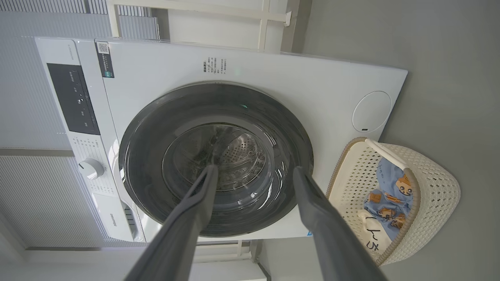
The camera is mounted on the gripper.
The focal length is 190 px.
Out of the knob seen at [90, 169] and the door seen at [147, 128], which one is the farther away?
In this photo, of the knob seen at [90, 169] and the door seen at [147, 128], the more distant one is the knob.
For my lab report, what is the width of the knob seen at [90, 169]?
The knob seen at [90, 169] is approximately 5cm in width.
